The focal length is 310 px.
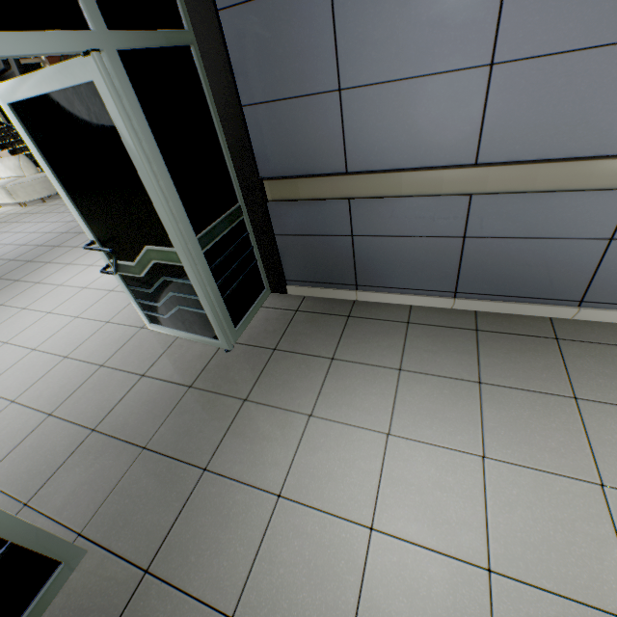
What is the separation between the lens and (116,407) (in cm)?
235

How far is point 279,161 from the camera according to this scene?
7.55ft

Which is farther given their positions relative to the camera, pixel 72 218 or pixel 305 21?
pixel 72 218

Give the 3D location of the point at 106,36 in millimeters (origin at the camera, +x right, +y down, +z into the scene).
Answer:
(-956, -1290, 1461)

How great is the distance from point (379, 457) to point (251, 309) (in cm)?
170

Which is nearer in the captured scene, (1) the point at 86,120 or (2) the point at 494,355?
(1) the point at 86,120

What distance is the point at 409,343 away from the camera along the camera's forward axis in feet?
7.74

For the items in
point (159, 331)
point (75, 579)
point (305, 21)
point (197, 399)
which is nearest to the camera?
point (75, 579)

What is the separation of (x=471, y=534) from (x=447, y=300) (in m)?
1.63

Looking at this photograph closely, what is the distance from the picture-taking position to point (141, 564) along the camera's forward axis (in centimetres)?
154

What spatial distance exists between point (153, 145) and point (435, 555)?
252 cm

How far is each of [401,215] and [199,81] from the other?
1.65 metres

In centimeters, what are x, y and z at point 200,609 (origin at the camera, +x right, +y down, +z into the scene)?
(-48, 134, 137)

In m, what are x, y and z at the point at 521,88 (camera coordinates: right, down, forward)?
(1.11, -1.15, 1.61)

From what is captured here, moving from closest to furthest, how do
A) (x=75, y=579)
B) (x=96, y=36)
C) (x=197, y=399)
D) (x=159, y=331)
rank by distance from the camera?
1. (x=96, y=36)
2. (x=75, y=579)
3. (x=197, y=399)
4. (x=159, y=331)

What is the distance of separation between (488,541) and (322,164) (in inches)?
92.3

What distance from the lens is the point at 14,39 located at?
45.6 inches

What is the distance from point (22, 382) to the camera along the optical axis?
9.04 feet

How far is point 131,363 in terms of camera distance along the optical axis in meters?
2.71

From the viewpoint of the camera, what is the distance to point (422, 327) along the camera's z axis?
2.47 m

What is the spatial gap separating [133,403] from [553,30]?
3.33 meters

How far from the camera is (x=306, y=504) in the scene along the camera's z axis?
5.32 feet

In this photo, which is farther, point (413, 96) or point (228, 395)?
point (228, 395)
